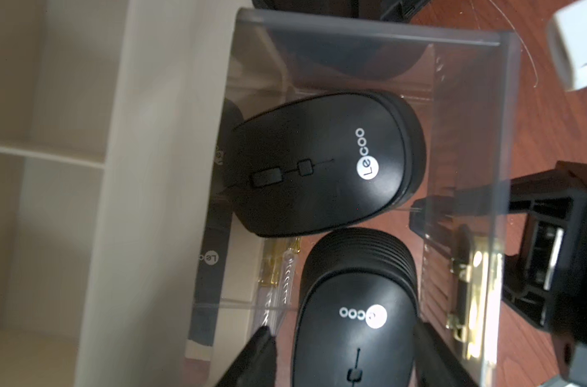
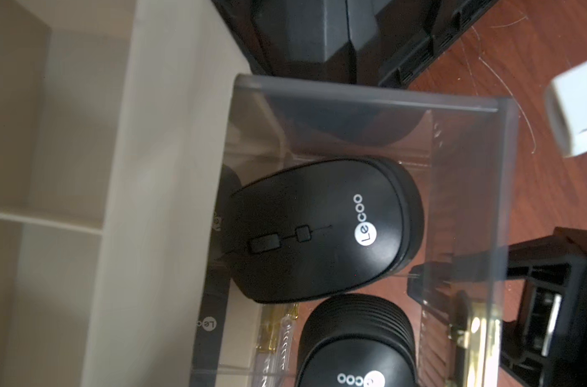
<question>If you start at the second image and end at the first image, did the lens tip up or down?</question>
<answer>down</answer>
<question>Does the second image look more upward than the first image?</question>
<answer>yes</answer>
